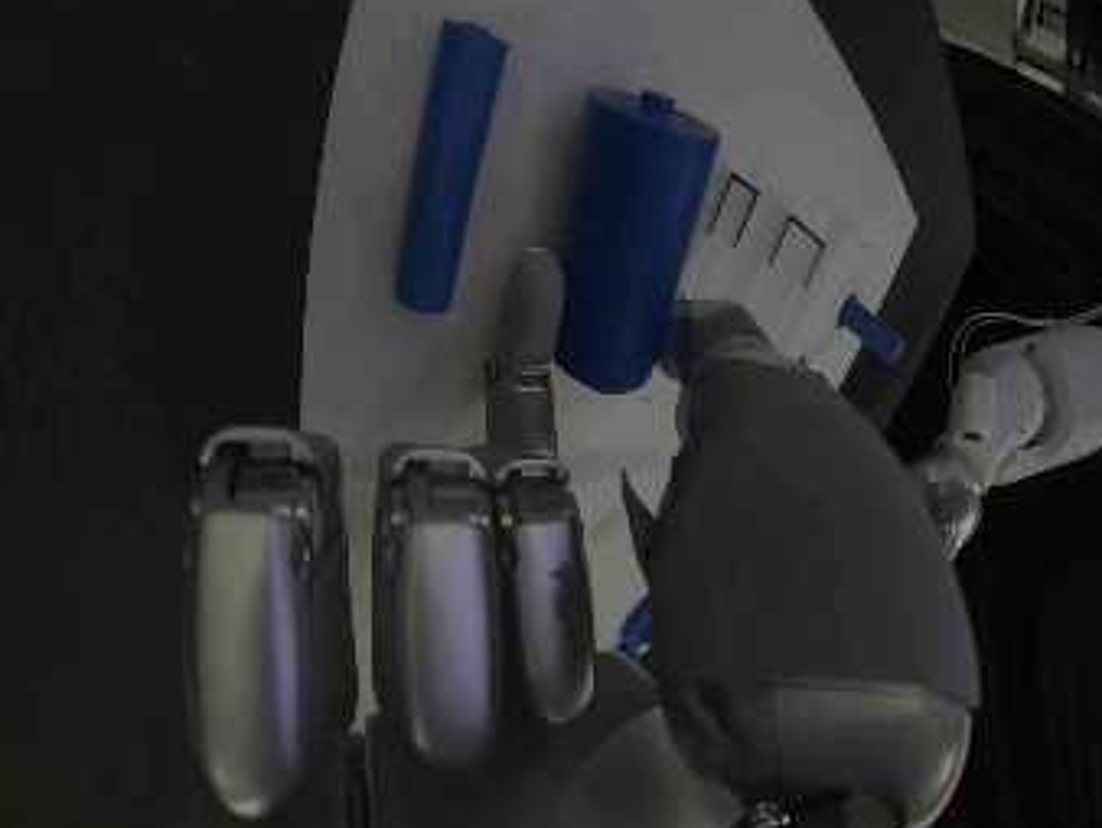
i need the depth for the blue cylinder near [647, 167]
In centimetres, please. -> 9.9
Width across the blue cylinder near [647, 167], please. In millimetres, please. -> 32
